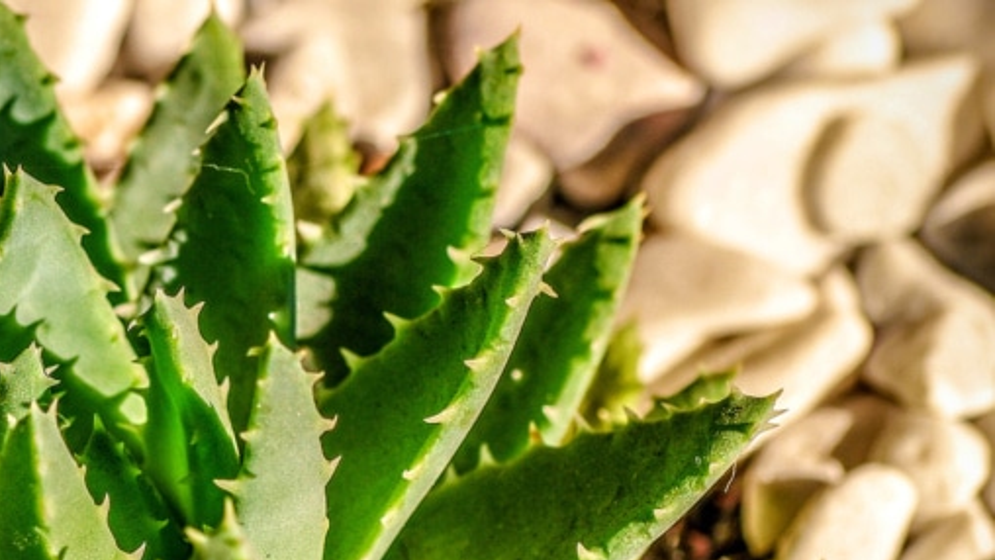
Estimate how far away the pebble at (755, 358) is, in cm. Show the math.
Edge pixels: (655, 393), (847, 274)
Actual size ≈ 4.3 cm
Size in the image = √((847 - 655)² + (393 - 274)²) = 226 px
Focal length ≈ 4270 px
Distance from the camera = focal length × actual size / size in the image = 4270 × 4.3 / 226 = 81.2 cm
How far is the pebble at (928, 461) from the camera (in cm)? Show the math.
Edge pixels: (868, 457), (991, 457)
Actual size ≈ 2.3 cm
Size in the image = 991 - 868 = 123 px
Distance from the camera = focal length × actual size / size in the image = 4270 × 2.3 / 123 = 79.8 cm
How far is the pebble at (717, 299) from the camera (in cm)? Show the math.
Edge pixels: (640, 366), (816, 291)
Actual size ≈ 3.7 cm
Size in the image = √((816 - 640)² + (366 - 291)²) = 191 px
Distance from the camera = focal length × actual size / size in the image = 4270 × 3.7 / 191 = 82.7 cm
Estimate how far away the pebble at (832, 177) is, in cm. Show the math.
Edge pixels: (641, 186), (981, 132)
Actual size ≈ 6.8 cm
Size in the image = √((981 - 641)² + (186 - 132)²) = 344 px
Distance from the camera = focal length × actual size / size in the image = 4270 × 6.8 / 344 = 84.4 cm
